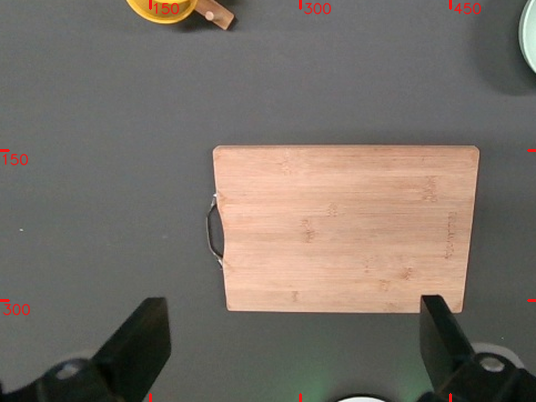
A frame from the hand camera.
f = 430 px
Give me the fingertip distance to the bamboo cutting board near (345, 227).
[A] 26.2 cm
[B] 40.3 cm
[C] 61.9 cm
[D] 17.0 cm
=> B
